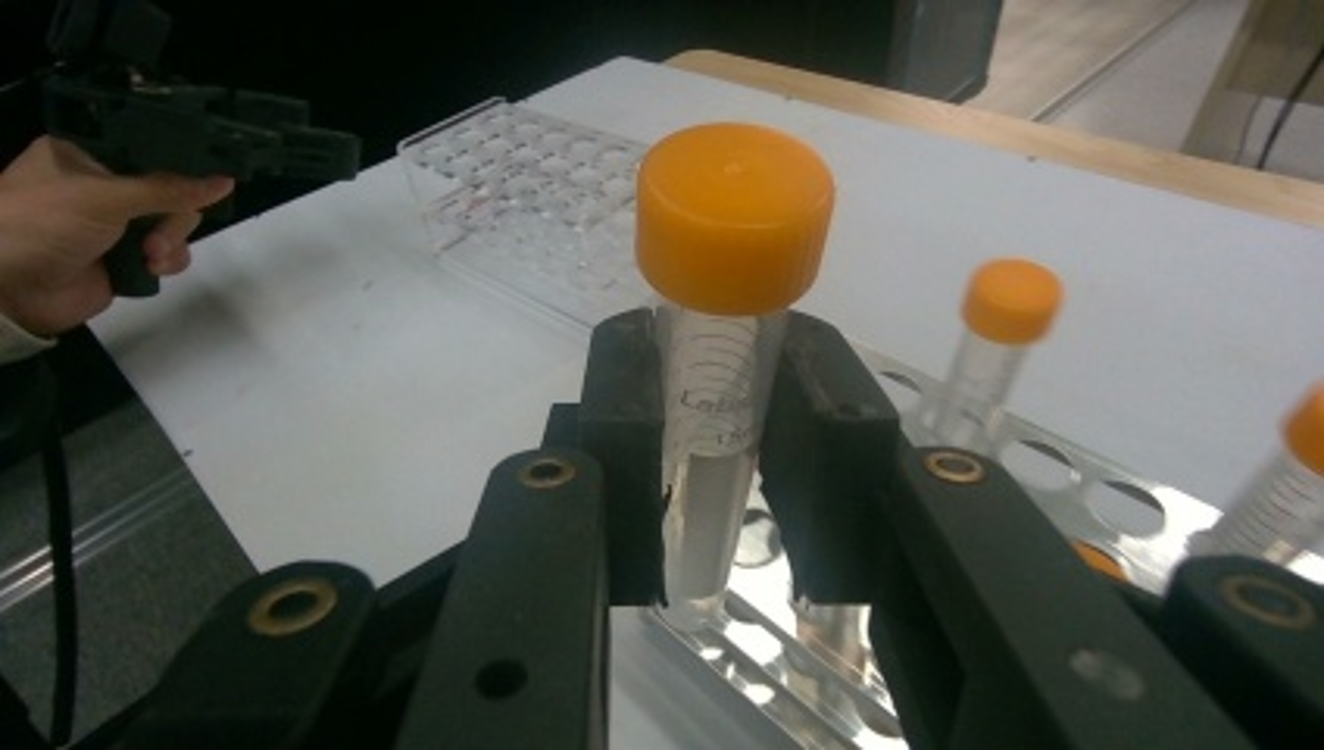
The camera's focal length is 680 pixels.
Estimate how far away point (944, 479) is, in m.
0.071
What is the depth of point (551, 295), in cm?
38.8
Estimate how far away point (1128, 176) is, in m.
0.468
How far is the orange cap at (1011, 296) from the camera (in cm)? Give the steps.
Actual size ~ 2.1 cm
Endpoints: (1011, 260), (1011, 342)
Apparent size = 342 - 260 = 82 px
Distance = focal length * actual size / apparent size = 680 * 2.1 / 82 = 17.4 cm
